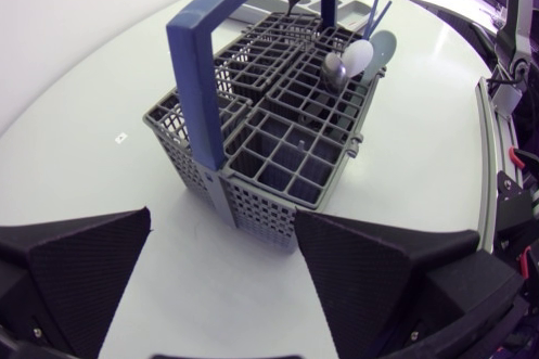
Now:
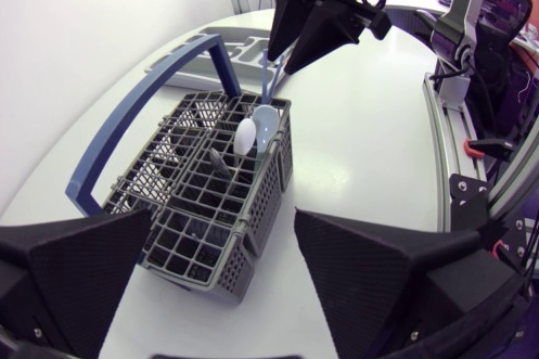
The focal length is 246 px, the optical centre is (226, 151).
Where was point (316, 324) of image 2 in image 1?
hidden
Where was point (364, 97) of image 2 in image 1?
[426, 78]
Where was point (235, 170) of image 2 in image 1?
[343, 89]
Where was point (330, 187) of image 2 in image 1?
[394, 148]
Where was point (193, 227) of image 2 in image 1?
[292, 137]
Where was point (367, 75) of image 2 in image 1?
[428, 60]
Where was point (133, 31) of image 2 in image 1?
out of view
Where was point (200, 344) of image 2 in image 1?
[237, 296]
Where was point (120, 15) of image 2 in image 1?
out of view
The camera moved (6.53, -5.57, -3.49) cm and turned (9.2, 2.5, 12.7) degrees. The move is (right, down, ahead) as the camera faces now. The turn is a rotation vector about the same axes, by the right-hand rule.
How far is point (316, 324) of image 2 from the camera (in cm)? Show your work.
In image 1: hidden, so can't triangulate
Depth by eye ≈ 20.4 cm
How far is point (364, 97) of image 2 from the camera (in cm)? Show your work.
In image 1: (426, 78)
Lens distortion: too large to triangulate
Depth by eye ≈ 41.8 cm
